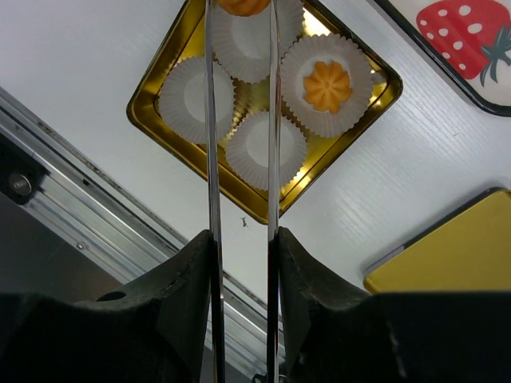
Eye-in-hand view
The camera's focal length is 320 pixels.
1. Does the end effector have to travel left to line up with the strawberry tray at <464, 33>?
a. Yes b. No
b.
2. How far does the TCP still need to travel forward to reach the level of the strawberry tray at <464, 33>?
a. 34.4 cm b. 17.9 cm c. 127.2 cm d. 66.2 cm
b.
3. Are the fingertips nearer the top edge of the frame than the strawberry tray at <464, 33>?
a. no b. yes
a.
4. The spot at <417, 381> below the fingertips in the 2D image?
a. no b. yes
b.
